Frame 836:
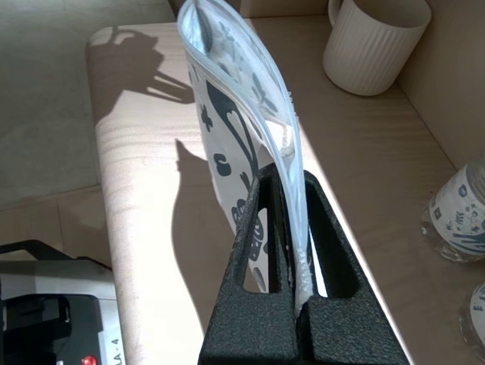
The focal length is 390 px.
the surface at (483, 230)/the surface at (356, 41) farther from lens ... the surface at (356, 41)
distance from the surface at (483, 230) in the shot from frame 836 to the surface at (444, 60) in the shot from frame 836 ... 196 mm
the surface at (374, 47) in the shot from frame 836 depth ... 393 mm
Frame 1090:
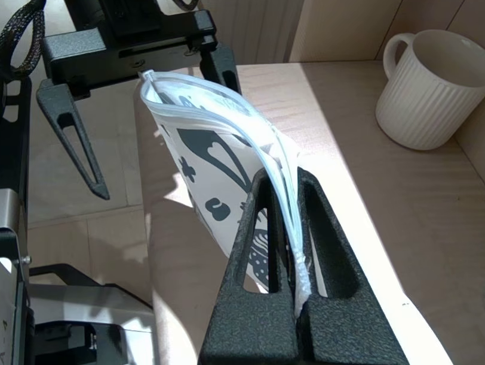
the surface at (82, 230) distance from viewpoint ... 1158 mm
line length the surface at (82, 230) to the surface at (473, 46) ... 1087 mm
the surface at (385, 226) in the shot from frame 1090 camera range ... 366 mm
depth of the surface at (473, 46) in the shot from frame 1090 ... 390 mm
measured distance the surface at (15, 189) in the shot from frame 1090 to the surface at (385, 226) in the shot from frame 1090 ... 410 mm
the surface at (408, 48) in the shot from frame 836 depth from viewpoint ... 399 mm
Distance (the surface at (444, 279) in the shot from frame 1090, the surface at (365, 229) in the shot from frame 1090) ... 80 mm
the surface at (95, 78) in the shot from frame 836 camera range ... 417 mm
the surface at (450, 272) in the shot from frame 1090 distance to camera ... 344 mm
